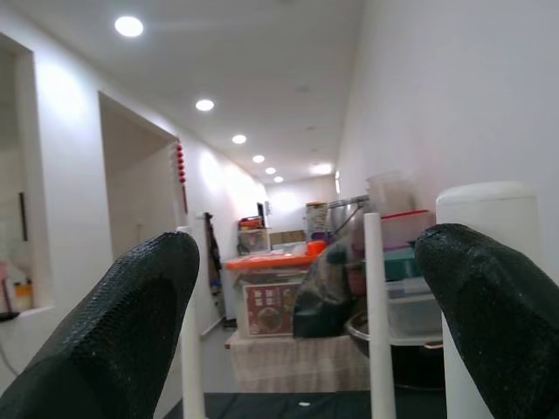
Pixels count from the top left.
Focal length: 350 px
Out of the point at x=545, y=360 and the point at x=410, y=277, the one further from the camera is the point at x=410, y=277.
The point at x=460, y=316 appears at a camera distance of 78 mm.
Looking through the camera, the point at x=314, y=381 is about 1266 mm away.
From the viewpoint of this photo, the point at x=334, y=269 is 1314 mm away.
